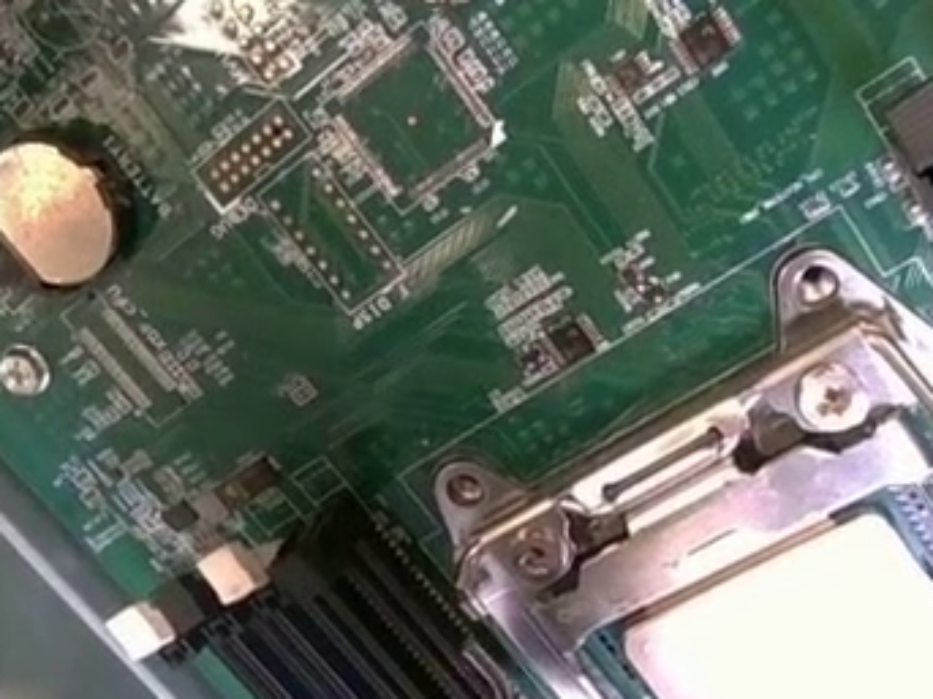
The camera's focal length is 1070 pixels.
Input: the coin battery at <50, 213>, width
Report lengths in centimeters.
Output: about 2.0 cm
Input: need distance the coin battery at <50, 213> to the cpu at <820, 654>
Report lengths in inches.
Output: about 4.9 in
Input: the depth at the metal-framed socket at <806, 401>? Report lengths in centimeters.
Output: about 13.8 cm
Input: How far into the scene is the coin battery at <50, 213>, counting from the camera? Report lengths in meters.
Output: about 0.148 m
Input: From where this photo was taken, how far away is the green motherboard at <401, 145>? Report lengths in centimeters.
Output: about 13.9 cm
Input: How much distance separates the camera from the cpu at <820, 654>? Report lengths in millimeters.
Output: about 152 mm
